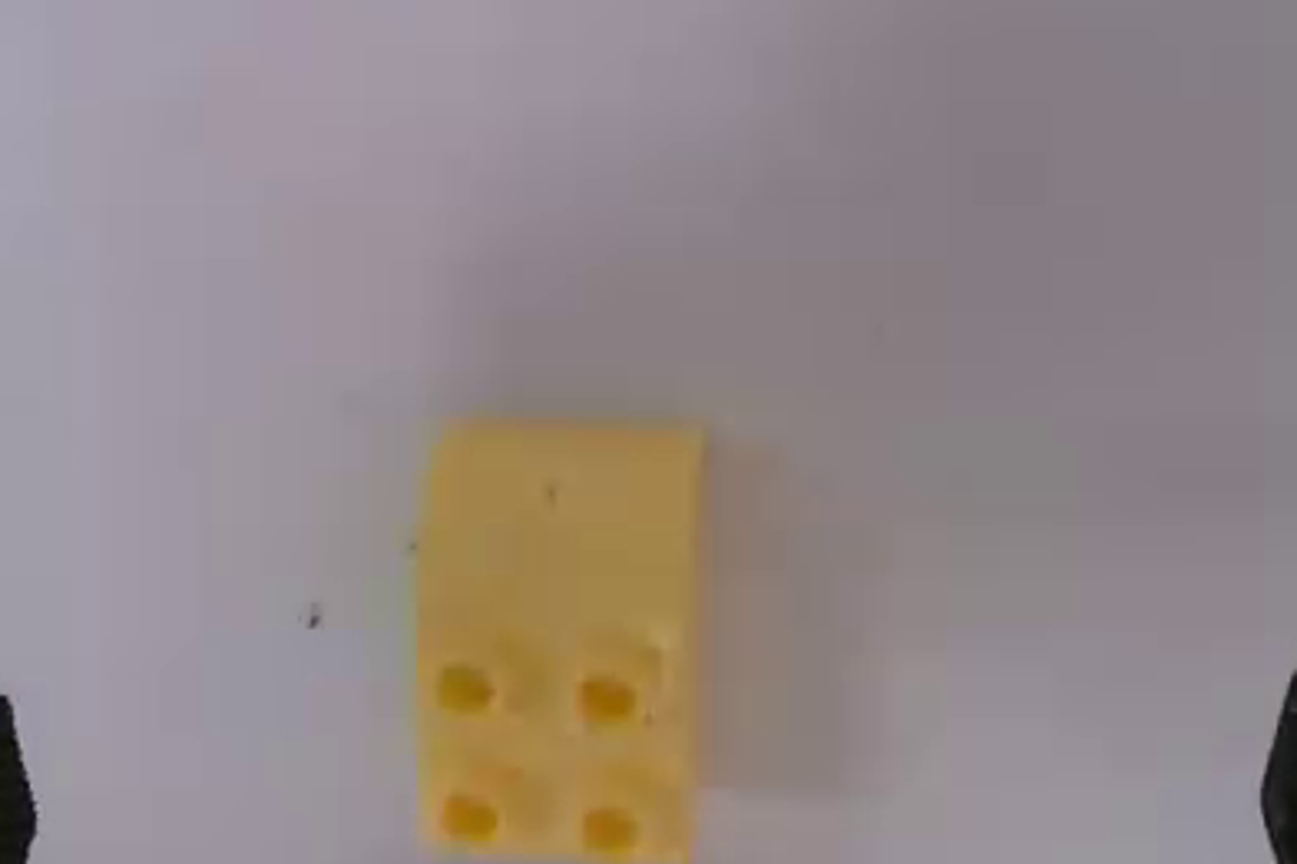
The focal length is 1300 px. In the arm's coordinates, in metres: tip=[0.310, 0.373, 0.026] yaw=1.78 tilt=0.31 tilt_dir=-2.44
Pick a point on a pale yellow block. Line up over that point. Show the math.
Pale yellow block: pixel (557, 624)
Where the gripper would land: (703, 532)
Error right in the image ≈ -0.015 m
Error up in the image ≈ -0.009 m
Image right, in the arm's axes = (cos(yaw), sin(yaw)) = (cos(1.78), sin(1.78)) = (-0.208, 0.978)
Image up, in the arm's axes = (-sin(yaw), cos(yaw)) = (-0.978, -0.208)
Move = error right · image right + error up · image up = -0.015 · (-0.208, 0.978) + (-0.009) · (-0.978, -0.208) = (0.012, -0.013) m
Target = tip + move = (0.310, 0.373) + (0.012, -0.013) = (0.322, 0.360) m
Length of the move = √(0.012² + (-0.013)²) = 0.018 m
Already lined up (within 0.02 m)? 0.018 < 0.02, so yes
